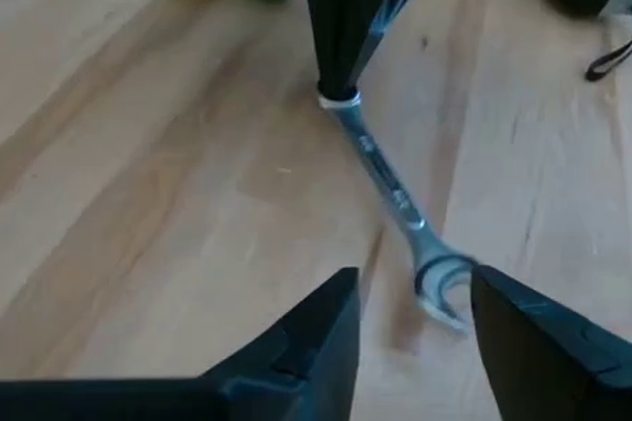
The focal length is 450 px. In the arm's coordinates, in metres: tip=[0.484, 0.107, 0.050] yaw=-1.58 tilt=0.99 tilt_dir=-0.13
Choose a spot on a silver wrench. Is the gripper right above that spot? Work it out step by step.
Silver wrench: pixel (443, 267)
Spot straight below the gripper: (376, 356)
Gap right in the image ≈ 0.027 m
Gap up in the image ≈ 0.036 m
Image right, in the arm's axes = (cos(yaw), sin(yaw)) = (cos(-1.58), sin(-1.58)) = (-0.009, -1.000)
Image up, in the arm's axes = (-sin(yaw), cos(yaw)) = (1.000, -0.009)
Move = gap right × image right + gap up × image up = 0.027 × (-0.009, -1.000) + 0.036 × (1.000, -0.009) = (0.036, -0.027) m
New position = tip + move = (0.484, 0.107) + (0.036, -0.027) = (0.520, 0.080) m
Length of the move = √(0.036² + (-0.027)²) = 0.045 m
Lined up (within 0.02 m)? 0.045 ≥ 0.02, so no
